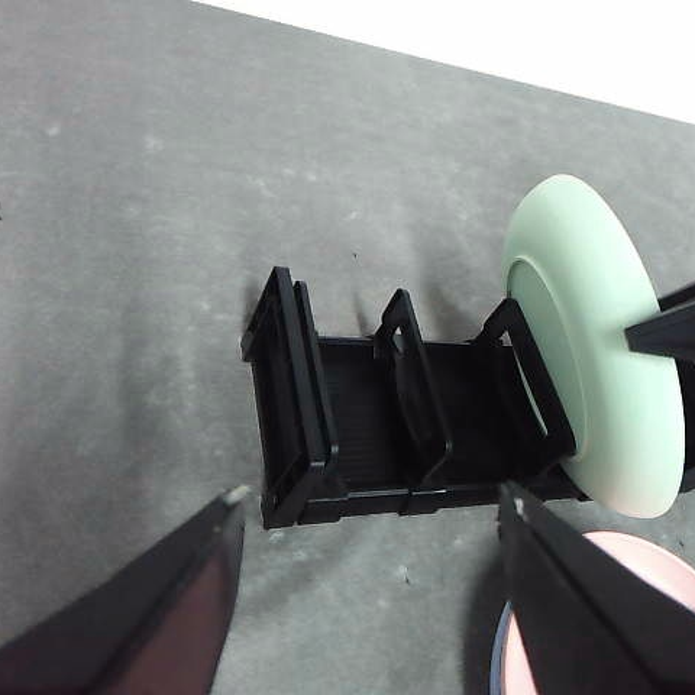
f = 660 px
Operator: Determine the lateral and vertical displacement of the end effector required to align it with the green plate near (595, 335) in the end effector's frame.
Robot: right: 101 mm / down: 29 mm
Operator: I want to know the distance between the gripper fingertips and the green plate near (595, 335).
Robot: 209 mm
